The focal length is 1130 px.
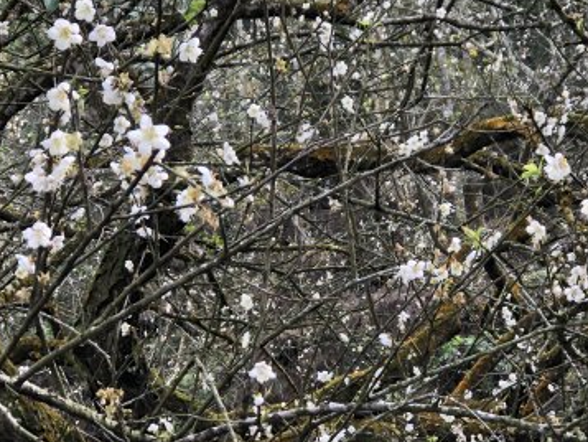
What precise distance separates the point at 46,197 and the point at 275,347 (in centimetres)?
328

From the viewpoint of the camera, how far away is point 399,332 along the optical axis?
534cm

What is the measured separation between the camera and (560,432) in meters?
2.57

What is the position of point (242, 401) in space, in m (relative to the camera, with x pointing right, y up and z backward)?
(-0.22, -0.78, -4.93)

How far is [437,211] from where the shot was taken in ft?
13.9

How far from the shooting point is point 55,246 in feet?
8.85

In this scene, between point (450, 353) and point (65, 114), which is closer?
point (65, 114)

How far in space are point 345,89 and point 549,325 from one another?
195 centimetres

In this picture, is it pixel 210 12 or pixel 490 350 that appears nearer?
pixel 490 350

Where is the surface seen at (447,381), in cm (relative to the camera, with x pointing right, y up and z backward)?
(79, -83, -582)

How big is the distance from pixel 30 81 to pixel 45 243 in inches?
69.2

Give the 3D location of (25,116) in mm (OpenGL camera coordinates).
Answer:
(-1954, 763, -8315)

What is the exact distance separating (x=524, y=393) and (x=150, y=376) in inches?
65.9

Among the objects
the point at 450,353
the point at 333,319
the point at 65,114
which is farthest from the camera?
the point at 450,353

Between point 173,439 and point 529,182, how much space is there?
5.24 feet

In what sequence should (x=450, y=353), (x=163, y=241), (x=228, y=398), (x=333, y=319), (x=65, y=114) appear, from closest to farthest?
(x=65, y=114), (x=333, y=319), (x=163, y=241), (x=228, y=398), (x=450, y=353)

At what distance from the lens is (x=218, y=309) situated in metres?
4.67

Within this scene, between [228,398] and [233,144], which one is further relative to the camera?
[228,398]

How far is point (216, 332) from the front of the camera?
3833 mm

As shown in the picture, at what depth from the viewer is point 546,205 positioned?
16.8 feet

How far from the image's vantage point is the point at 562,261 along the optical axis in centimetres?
421

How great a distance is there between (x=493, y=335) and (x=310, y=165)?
3.73ft

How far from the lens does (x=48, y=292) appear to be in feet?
7.83
